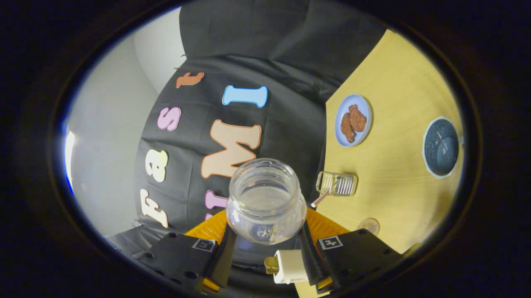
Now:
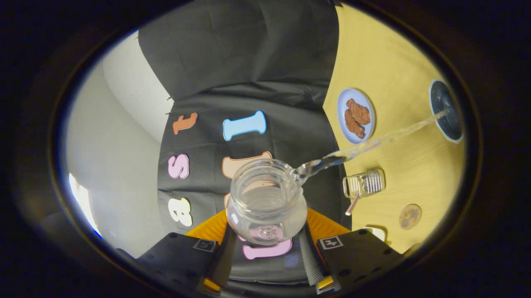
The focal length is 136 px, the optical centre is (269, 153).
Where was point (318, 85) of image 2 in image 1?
[329, 83]
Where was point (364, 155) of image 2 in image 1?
[346, 159]
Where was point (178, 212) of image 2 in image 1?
[153, 165]
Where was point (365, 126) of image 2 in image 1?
[357, 132]
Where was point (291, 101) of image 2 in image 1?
[298, 87]
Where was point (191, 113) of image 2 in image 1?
[198, 72]
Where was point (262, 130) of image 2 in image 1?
[260, 105]
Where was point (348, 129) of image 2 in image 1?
[341, 130]
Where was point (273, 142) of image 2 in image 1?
[267, 119]
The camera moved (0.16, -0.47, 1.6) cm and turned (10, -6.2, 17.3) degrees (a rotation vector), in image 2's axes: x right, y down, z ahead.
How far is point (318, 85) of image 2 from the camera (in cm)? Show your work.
Match in image 1: (329, 83)
Lens distortion: too large to triangulate
Estimated depth ≈ 81.0 cm
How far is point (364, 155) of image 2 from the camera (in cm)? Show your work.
Match in image 1: (346, 159)
Lens distortion: too large to triangulate
Estimated depth ≈ 36.4 cm
